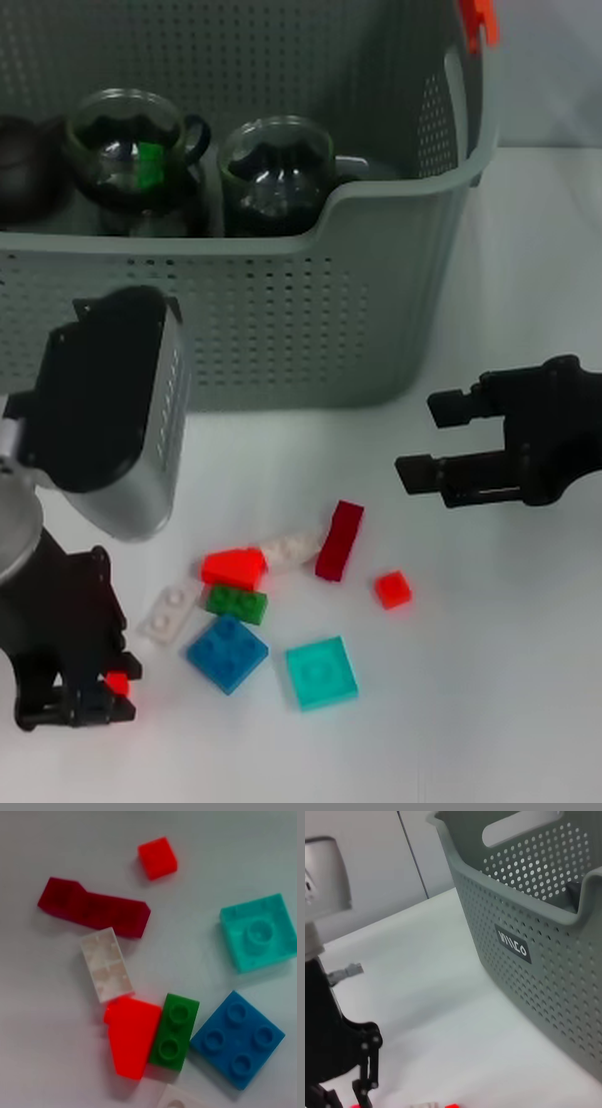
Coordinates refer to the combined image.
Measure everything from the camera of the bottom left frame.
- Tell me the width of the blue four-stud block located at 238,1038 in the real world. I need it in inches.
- 1.2 inches.
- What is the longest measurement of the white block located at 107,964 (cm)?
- 3.2 centimetres.
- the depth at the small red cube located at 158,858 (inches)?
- 8.6 inches.
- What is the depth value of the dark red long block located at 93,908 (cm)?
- 20.5 centimetres.
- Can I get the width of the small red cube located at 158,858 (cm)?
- 1.8 centimetres.
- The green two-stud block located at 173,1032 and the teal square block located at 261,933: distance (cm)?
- 6.4 centimetres.
